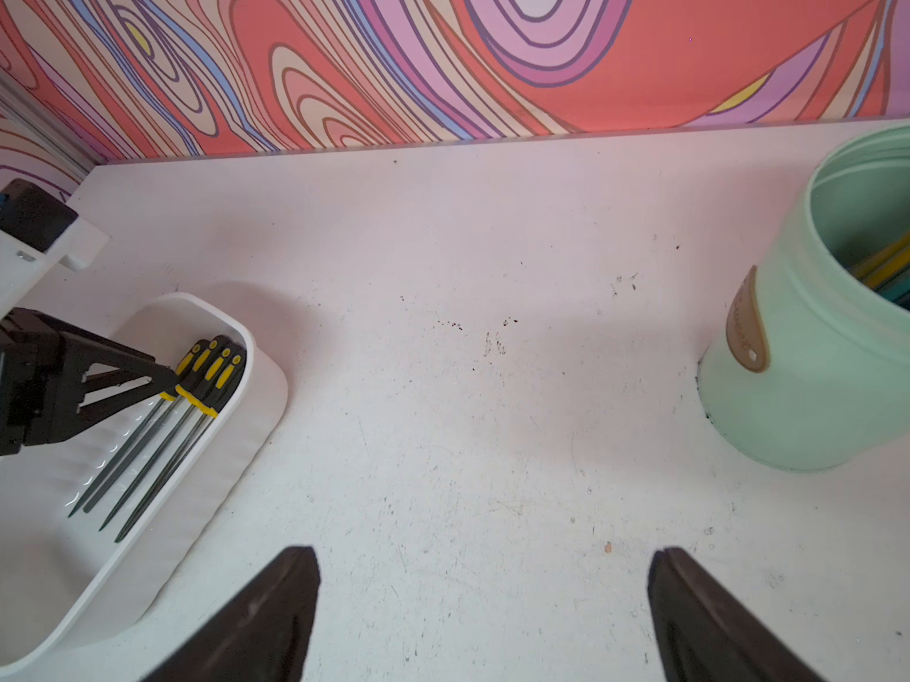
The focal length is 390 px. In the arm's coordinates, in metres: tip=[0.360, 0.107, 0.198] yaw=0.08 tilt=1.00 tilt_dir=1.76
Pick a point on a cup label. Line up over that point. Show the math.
Cup label: pixel (749, 321)
Where the gripper would land: (542, 585)
Offset right in the picture ≈ 0.121 m
Offset up in the picture ≈ 0.111 m
Picture right, in the arm's axes = (cos(yaw), sin(yaw)) = (cos(0.08), sin(0.08)) = (0.997, 0.080)
Picture up, in the arm's axes = (-sin(yaw), cos(yaw)) = (-0.080, 0.997)
Move = offset right × picture right + offset up × picture up = 0.121 × (0.997, 0.080) + 0.111 × (-0.080, 0.997) = (0.112, 0.120) m
Target = tip + move = (0.360, 0.107) + (0.112, 0.120) = (0.472, 0.227) m
Length of the move = √(0.112² + 0.120²) = 0.164 m
Lined up before moving (within 0.02 m)? 0.164 ≥ 0.02, so no
